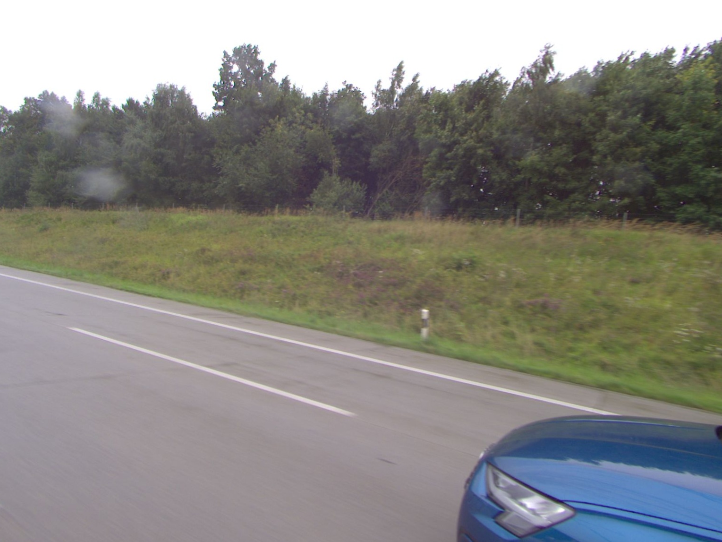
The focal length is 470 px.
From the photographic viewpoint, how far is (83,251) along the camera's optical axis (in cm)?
3086

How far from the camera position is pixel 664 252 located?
19198 millimetres

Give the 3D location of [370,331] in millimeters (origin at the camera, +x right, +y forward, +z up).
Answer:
(275, 13525, -1700)

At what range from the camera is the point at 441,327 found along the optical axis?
51.0 feet

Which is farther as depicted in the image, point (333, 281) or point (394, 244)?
point (394, 244)

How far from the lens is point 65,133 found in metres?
57.1

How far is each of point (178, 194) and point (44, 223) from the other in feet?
52.7

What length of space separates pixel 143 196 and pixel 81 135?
18.0 meters

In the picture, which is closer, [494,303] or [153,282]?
[494,303]

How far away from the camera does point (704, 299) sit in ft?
47.9

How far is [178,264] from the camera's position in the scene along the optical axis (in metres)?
25.6

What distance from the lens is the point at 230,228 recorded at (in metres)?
30.5

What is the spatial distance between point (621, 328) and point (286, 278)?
13.5 m

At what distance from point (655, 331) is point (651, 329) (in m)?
0.12

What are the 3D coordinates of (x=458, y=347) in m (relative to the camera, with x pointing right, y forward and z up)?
(2.62, 12.52, -1.98)

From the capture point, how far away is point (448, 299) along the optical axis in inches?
685

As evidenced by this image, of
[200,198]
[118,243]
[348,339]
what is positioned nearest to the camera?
[348,339]

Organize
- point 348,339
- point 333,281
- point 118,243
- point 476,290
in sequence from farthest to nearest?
1. point 118,243
2. point 333,281
3. point 476,290
4. point 348,339

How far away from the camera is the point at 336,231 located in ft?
89.1

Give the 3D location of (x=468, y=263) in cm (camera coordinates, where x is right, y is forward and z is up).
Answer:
(456, 1989, 29)

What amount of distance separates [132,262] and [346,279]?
1412cm

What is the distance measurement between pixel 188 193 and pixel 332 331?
4211 centimetres
